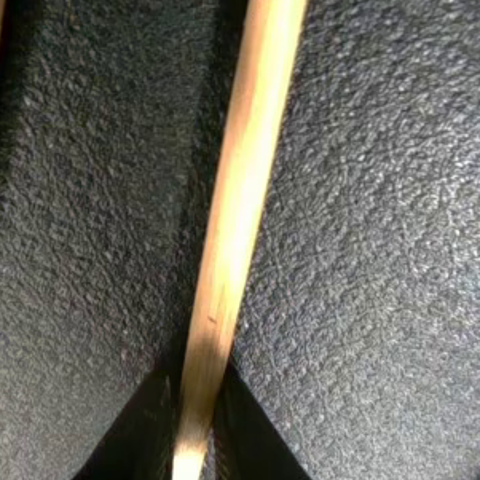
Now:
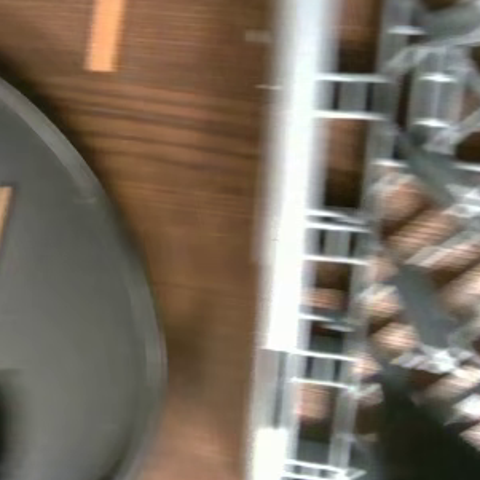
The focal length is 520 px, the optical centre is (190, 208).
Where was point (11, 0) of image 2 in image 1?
out of view
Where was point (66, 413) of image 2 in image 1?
[299, 461]
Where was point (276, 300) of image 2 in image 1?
out of view
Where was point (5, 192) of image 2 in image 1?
out of view
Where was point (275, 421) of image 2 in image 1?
out of view
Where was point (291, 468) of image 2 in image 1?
out of view
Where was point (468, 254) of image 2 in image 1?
out of view
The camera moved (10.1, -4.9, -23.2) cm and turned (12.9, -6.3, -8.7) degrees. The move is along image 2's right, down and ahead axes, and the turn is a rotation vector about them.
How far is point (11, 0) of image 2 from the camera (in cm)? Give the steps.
Same point in image 1: out of view, so can't triangulate
Depth by eye ≈ 26.6 cm
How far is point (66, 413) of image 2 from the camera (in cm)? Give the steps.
Same point in image 1: (299, 461)
Lens distortion: small
With the camera's turn undone = (299, 461) rotated by (-12.9, 6.3, 8.7) degrees = (326, 659)
Disparity in x = 326 − 66 = 260 px
Pixels from centre = 326 − 190 = 136 px
Depth = (focal length × move right − pixels from centre × move ahead) ÷ disparity = (520 × 10.1 − 136 × (-23.2)) ÷ 260 = (5252 − (-3155.2)) ÷ 260 = 8407.2 ÷ 260 = 32.3 cm
